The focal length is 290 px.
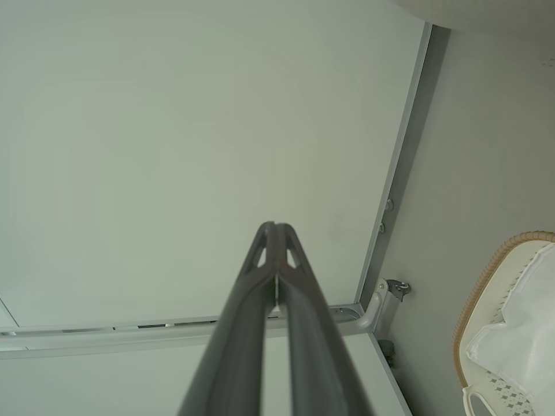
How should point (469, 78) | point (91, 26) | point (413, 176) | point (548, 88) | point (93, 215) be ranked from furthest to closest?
1. point (413, 176)
2. point (93, 215)
3. point (469, 78)
4. point (91, 26)
5. point (548, 88)

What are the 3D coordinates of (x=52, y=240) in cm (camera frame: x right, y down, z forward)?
(-61.3, 8.7, 73.5)

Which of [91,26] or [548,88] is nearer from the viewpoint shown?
[548,88]

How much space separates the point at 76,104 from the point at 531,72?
0.879m

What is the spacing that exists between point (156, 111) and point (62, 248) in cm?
47.2

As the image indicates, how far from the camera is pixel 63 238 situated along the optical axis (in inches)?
29.06

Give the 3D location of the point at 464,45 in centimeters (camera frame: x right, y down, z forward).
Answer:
(41.4, -36.0, 64.8)

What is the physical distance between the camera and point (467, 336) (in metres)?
0.450

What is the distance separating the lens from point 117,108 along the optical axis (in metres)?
0.632

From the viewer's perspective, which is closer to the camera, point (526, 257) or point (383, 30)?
point (526, 257)

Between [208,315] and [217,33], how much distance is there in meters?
0.837

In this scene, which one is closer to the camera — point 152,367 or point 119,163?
point 119,163

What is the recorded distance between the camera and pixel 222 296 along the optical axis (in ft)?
3.113

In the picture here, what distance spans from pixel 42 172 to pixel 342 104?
737 millimetres

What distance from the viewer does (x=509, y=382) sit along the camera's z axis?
1.403 feet

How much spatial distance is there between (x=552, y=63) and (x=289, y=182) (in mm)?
555

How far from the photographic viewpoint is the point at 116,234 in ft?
2.515

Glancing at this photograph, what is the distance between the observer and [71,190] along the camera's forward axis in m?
0.684

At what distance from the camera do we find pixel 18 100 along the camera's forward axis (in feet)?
1.876

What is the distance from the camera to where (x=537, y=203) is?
0.484 m

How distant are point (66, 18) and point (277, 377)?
97.3cm

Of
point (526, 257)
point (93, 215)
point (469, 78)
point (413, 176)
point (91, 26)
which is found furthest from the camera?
point (413, 176)

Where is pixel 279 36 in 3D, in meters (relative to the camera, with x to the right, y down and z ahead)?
(0.005, -0.365, 0.624)
